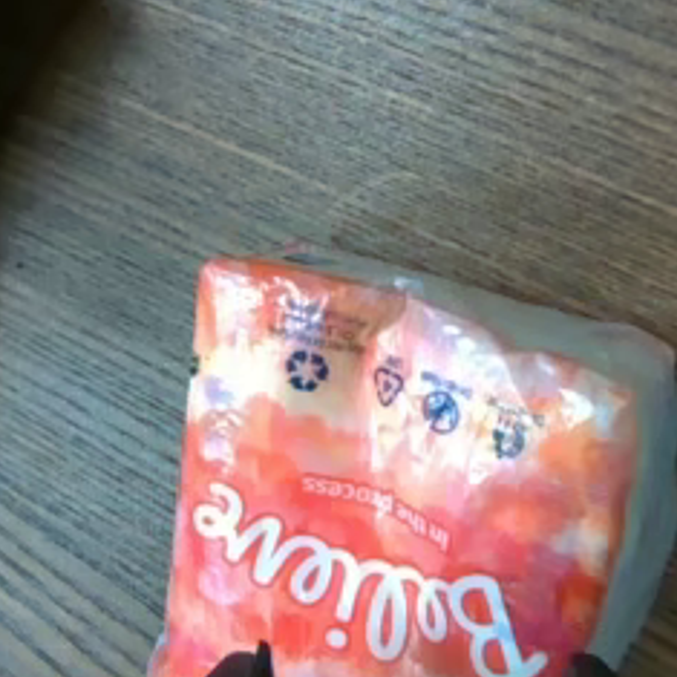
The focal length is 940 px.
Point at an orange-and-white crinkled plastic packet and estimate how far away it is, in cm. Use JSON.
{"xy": [427, 528], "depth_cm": 10.0}
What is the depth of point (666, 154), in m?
0.110
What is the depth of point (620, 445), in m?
0.092
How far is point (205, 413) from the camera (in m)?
0.108
